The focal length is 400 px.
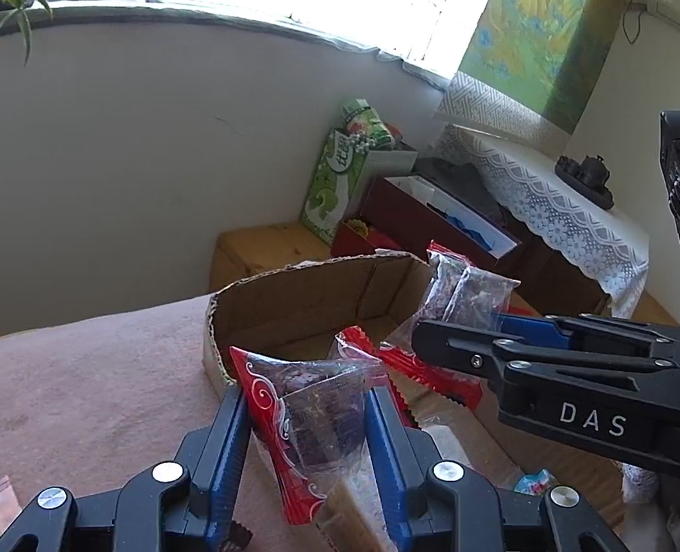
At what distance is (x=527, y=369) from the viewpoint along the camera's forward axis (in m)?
0.104

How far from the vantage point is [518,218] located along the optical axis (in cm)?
102.1

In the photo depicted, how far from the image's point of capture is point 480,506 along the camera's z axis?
66 mm

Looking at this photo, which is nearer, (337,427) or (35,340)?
(337,427)

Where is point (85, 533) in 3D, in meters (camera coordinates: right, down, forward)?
(-0.051, 0.052, 0.055)

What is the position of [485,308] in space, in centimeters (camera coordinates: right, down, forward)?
(6.9, 1.5, 17.9)

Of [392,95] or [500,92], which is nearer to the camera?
[392,95]

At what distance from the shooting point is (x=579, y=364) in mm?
107

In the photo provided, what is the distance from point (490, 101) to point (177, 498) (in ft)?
4.292

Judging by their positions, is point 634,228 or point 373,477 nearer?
point 373,477

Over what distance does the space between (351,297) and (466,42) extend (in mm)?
909

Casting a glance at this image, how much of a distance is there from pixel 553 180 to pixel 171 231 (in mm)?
1006

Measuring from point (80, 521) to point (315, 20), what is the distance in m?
1.730

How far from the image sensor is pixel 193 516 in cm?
6.6

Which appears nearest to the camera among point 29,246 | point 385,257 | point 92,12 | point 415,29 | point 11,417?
point 11,417

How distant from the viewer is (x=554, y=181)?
1021 millimetres

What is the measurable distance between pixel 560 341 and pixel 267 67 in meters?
0.645

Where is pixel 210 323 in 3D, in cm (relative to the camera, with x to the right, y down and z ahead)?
(-6.4, 2.3, 18.6)

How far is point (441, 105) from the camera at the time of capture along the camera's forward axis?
0.956 metres

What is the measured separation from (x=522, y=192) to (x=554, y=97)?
32.63 inches

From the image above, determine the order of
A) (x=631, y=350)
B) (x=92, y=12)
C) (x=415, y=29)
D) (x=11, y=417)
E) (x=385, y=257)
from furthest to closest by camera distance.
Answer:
1. (x=415, y=29)
2. (x=92, y=12)
3. (x=385, y=257)
4. (x=11, y=417)
5. (x=631, y=350)

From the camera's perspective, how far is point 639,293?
30.73 inches

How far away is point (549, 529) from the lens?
0.059 m
